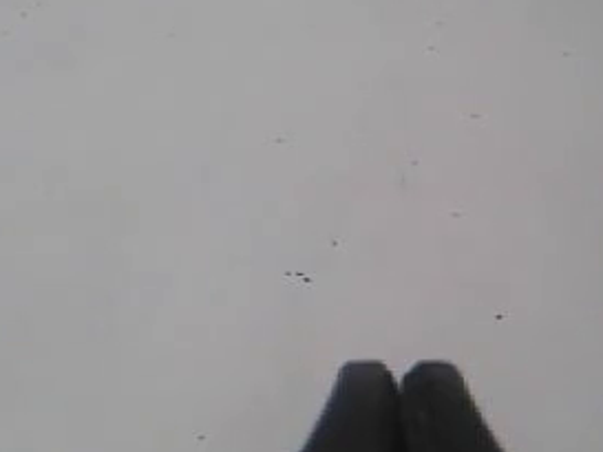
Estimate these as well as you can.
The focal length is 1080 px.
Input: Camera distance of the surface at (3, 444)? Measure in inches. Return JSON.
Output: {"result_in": 11.7}
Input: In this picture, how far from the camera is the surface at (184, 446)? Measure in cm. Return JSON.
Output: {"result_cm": 28.5}
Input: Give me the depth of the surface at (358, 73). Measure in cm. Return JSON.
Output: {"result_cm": 39.5}
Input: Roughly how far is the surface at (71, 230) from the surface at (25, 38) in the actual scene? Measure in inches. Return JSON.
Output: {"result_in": 5.3}
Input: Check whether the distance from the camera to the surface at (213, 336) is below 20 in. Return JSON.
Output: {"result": true}
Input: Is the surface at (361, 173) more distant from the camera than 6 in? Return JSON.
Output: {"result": true}
